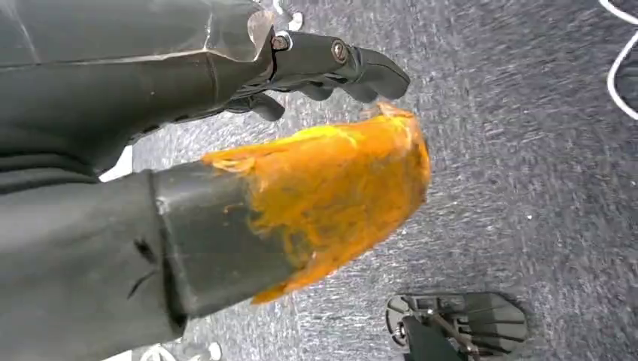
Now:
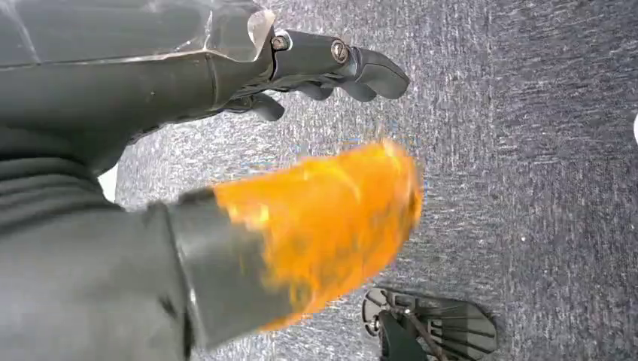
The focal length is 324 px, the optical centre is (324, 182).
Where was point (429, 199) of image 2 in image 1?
[430, 197]
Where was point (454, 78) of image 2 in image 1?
[431, 79]
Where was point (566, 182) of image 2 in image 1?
[557, 153]
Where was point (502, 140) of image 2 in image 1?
[487, 126]
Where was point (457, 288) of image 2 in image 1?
[476, 280]
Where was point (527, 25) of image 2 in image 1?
[486, 19]
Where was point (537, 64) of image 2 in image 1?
[504, 50]
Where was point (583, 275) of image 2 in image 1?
[598, 241]
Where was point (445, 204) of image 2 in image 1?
[447, 198]
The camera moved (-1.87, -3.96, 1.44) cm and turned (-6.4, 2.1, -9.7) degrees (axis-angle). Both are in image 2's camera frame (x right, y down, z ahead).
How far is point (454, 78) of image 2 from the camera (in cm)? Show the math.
In image 1: (431, 79)
Lens distortion: small
With the camera's turn undone = (431, 79) rotated by (6.4, -2.1, 9.7) degrees = (441, 59)
Disparity in y = 59 - 78 = -19 px
Pixels from centre = 59 - 182 = -123 px
Depth = (focal length * move down - pixels from centre * move ahead) / disparity = (324 * (-3.96) - (-123) * 1.44) / (-19) = (-1283.04 - (-177.12)) / (-19) = -1105.92 / (-19) = 58.2 cm
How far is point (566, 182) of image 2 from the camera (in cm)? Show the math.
In image 1: (557, 153)
Lens distortion: small
With the camera's turn undone = (557, 153) rotated by (6.4, -2.1, 9.7) degrees = (546, 156)
Disparity in y = 156 - 182 = -26 px
Pixels from centre = 156 - 182 = -26 px
Depth = (focal length * move down - pixels from centre * move ahead) / disparity = (324 * (-3.96) - (-26) * 1.44) / (-26) = (-1283.04 - (-37.44)) / (-26) = -1245.6 / (-26) = 47.9 cm
